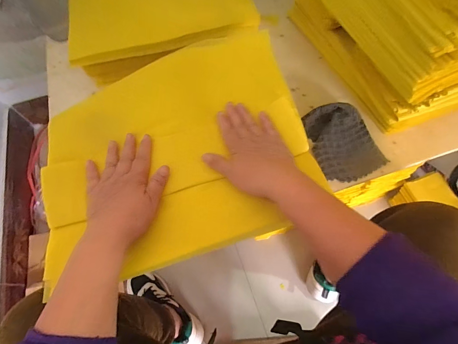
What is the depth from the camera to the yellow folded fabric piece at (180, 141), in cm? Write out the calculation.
Opposite edges: (43, 274), (326, 182)
Actual span across the line of sight: about 43.8 cm
Span in the image = sqrt((326 - 43)^2 + (274 - 182)^2) = 298 px
Focal length: about 260 px
Depth = focal length * actual span / span in the image = 260 * 43.8 / 298 = 38.2 cm
